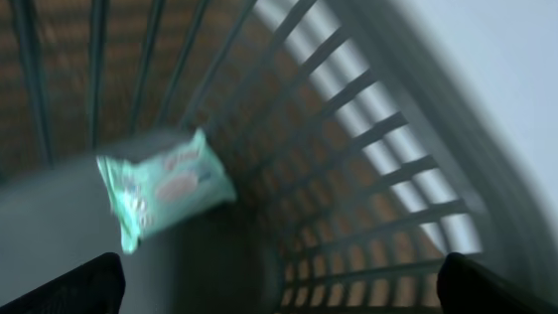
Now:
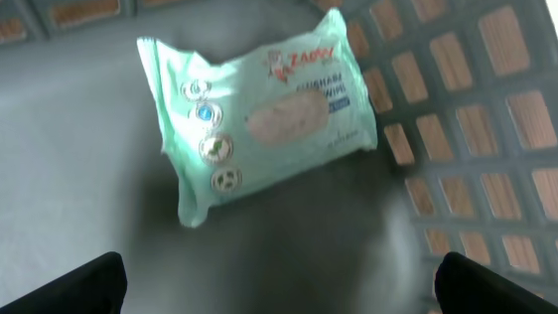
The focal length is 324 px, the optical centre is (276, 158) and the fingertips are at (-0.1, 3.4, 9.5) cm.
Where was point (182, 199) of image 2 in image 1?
[123, 235]
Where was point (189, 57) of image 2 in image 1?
[122, 161]
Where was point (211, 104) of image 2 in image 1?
[135, 184]
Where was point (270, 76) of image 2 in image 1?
[164, 167]
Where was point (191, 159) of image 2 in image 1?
[127, 212]
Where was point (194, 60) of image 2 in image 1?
[125, 163]
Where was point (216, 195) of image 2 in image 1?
[141, 228]
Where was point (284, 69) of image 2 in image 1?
[171, 163]
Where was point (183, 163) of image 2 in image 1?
[122, 216]
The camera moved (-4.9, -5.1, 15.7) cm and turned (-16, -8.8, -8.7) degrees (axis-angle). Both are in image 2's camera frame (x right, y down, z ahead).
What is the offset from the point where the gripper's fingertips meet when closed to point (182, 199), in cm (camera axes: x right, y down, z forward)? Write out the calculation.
Match in image 1: (123, 235)
Lens distortion: small
Without the rotation = (123, 235) rotated by (16, 8.8, 8.7) degrees = (180, 123)
Parallax in y = 123 - 199 = -76 px
Pixels from centre = 123 - 158 = -35 px
Depth = (focal length * move down - pixels from centre * move ahead) / parallax = (324 * (-5.1) - (-35) * 15.7) / (-76) = (-1652.4 - (-549.5)) / (-76) = -1102.9 / (-76) = 14.5 cm
Right of the camera = (x - centre x) * depth / focal length = (182 - 276) * 14.5 / 324 = -4.2 cm
Down from the camera = (y - centre y) * depth / focal length = (199 - 158) * 14.5 / 324 = 1.8 cm
Offset = (right, down, depth) - fingertips = (-4.2, 1.8, 14.5) - (-0.1, 3.4, 9.5) = (-4.1, -1.6, 5.0) cm
Between the fingers? no
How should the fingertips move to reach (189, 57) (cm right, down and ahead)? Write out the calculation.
Match in image 1: (122, 161)
Lens distortion: small
Without the rotation = (122, 161) rotated by (16, 8.8, 8.7) degrees = (182, 51)
Parallax in x = 182 - 189 = -7 px, too small to triangulate
Depth by eye: about 13.9 cm
Right of the camera = (x - centre x) * depth / focal length = (189 - 276) * 13.9 / 324 = -3.7 cm
Down from the camera = (y - centre y) * depth / focal length = (57 - 158) * 13.9 / 324 = -4.3 cm
Offset = (right, down, depth) - fingertips = (-3.7, -4.3, 13.9) - (-0.1, 3.4, 9.5) = (-3.6, -7.7, 4.4) cm
Between the fingers? no
